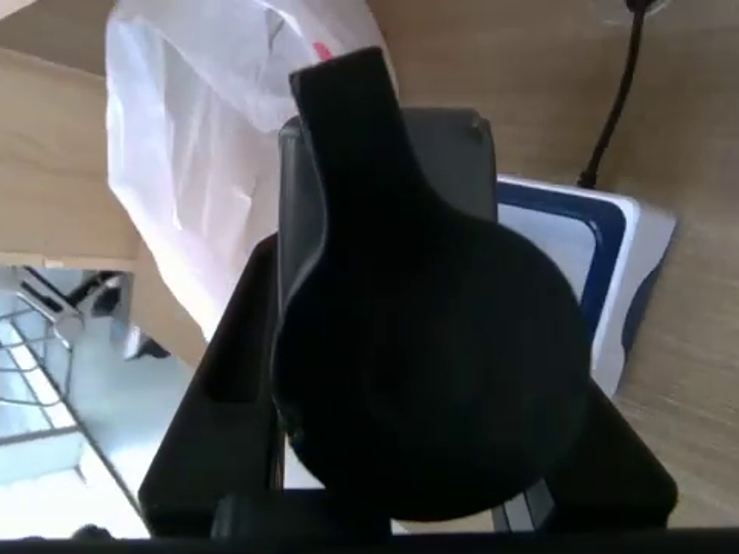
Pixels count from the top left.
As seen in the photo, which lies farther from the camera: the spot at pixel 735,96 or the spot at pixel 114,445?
the spot at pixel 114,445
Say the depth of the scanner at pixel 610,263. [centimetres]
25.2 centimeters
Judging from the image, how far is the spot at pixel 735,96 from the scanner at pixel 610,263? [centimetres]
10.4 centimeters
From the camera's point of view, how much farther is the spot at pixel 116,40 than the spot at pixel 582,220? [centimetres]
10.8 centimeters
